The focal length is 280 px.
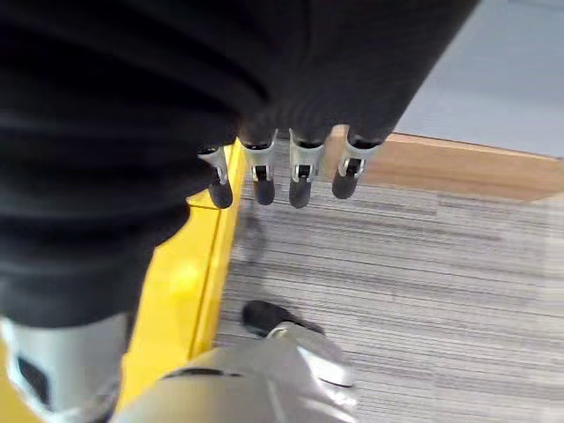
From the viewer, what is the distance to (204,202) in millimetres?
334

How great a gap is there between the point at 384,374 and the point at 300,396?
407mm

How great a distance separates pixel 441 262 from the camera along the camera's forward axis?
536mm

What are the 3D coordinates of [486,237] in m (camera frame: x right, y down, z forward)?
(0.418, 0.023, 0.540)

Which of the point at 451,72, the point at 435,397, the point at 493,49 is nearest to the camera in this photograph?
the point at 493,49

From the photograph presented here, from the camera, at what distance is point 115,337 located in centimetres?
8.1

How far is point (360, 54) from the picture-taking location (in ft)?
0.23

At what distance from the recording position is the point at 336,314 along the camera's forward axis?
52.6cm

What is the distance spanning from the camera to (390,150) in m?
0.41

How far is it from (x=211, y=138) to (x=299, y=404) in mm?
170

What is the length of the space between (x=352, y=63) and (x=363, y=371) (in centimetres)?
55.4

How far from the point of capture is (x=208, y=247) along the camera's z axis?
1.080 feet

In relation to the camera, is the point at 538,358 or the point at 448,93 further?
the point at 538,358

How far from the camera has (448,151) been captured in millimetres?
391

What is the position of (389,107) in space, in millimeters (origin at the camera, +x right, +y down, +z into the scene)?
(42, -41, 98)

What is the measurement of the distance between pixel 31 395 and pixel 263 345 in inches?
7.03

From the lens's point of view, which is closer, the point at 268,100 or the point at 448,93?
the point at 268,100

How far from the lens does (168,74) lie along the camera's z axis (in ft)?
0.17

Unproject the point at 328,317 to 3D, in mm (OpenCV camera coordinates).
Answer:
(112, 173, 525)

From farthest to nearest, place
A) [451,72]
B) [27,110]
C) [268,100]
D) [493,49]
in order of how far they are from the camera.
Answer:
1. [451,72]
2. [493,49]
3. [268,100]
4. [27,110]

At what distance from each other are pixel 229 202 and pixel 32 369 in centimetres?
15.0

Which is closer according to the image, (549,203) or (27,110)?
(27,110)

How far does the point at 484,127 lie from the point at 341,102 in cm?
35.3
